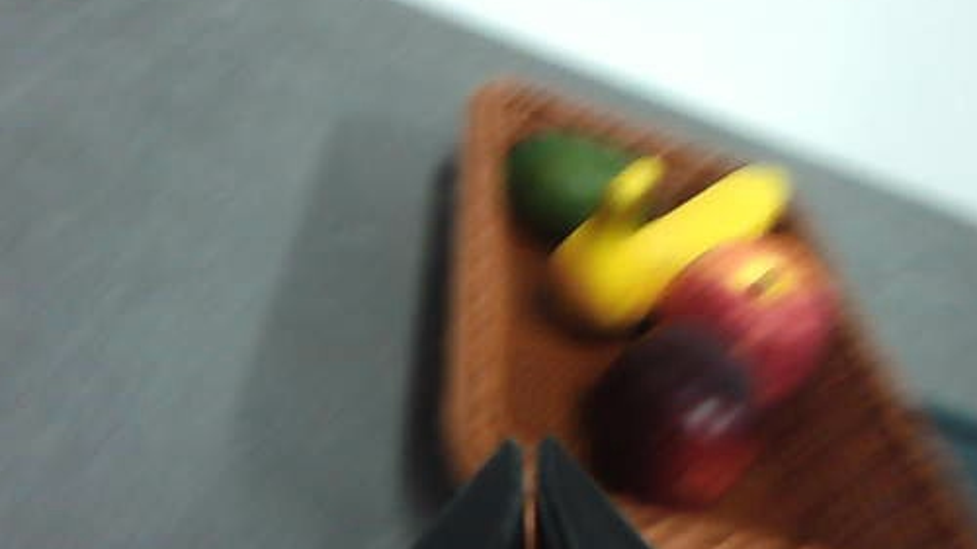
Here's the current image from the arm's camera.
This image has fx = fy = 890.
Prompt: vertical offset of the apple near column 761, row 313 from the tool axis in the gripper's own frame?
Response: 3.0 inches down

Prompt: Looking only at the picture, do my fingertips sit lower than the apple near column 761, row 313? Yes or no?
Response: Yes

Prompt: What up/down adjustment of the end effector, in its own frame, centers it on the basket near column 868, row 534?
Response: 5.6 inches down

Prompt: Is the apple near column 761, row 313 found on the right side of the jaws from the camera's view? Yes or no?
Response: Yes

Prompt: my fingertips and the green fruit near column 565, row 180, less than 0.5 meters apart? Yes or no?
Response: Yes

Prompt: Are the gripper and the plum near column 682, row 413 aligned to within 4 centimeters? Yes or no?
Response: No

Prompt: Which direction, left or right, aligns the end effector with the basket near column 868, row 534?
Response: Right

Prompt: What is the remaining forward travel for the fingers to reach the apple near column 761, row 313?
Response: 8.6 inches

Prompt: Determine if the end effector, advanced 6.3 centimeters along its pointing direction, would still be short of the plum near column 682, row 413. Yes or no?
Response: Yes

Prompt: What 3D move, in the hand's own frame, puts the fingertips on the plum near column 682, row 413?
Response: 2.0 inches to the right, 3.3 inches down and 6.0 inches forward

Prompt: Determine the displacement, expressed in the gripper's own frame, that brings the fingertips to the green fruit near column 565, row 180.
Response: 0.6 inches to the right, 1.9 inches down and 12.3 inches forward

